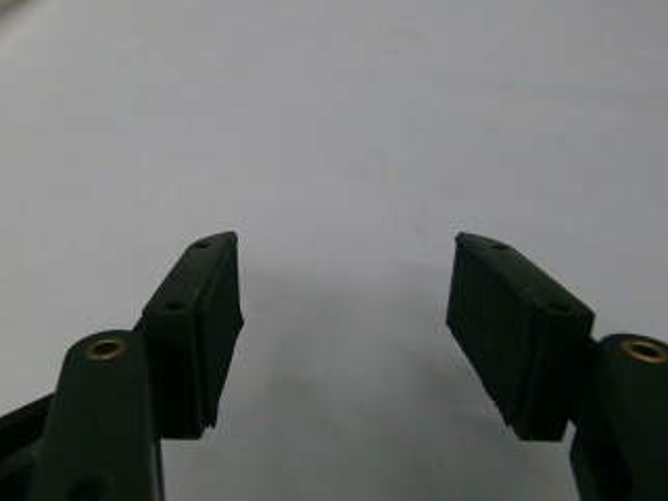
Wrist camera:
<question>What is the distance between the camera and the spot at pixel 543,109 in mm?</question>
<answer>179 mm</answer>
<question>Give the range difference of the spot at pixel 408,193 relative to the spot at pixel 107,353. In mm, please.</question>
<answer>89 mm</answer>
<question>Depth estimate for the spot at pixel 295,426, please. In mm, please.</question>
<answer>111 mm</answer>
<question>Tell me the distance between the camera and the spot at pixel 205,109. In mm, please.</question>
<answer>184 mm</answer>
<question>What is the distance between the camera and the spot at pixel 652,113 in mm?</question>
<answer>176 mm</answer>
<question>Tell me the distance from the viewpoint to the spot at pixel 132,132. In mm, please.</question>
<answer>177 mm</answer>
